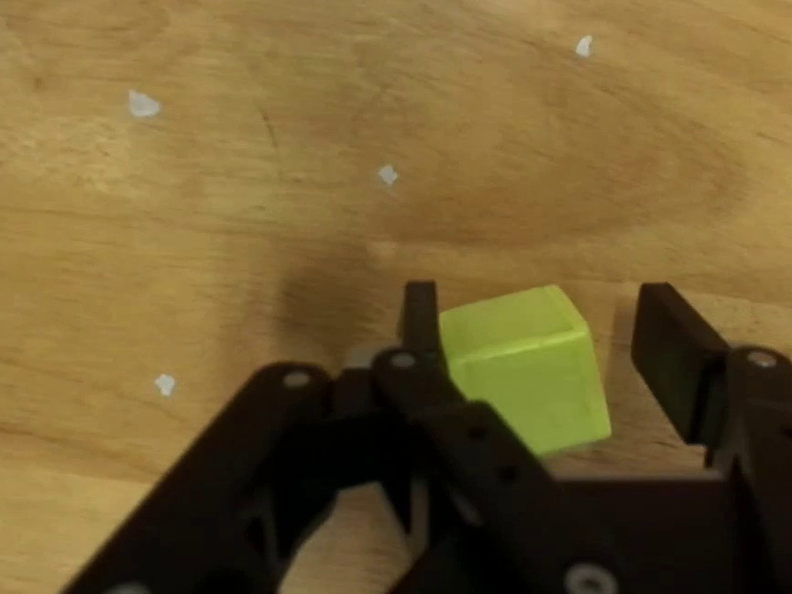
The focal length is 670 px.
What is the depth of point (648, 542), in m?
0.09
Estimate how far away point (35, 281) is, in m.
0.18
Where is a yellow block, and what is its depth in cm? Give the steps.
Location: (516, 336)
Opposite edges: (505, 296), (544, 453)
Span in pixels = √((544 − 505)² + (453 − 296)²) = 162 px
True span ≈ 3.9 cm
Distance = focal length × true span ÷ span in pixels = 670 × 3.9 ÷ 162 = 16.1 cm
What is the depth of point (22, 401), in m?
0.19
